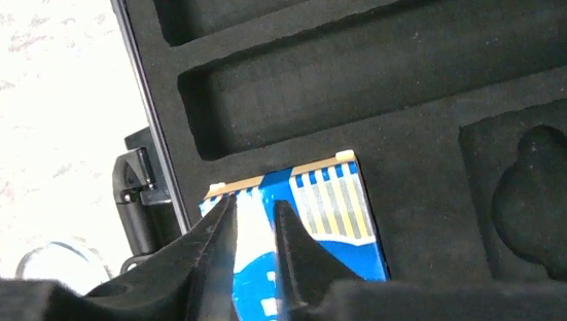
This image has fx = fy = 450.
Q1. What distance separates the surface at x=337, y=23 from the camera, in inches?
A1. 7.2 inches

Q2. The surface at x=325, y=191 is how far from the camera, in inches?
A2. 7.0 inches

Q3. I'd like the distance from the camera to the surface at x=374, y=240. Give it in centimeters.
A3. 17.8 centimeters

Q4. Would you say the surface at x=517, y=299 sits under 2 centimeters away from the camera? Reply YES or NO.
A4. NO

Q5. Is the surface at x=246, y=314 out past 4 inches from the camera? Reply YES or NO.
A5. YES

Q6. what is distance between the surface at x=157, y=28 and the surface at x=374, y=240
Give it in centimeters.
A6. 12.7 centimeters

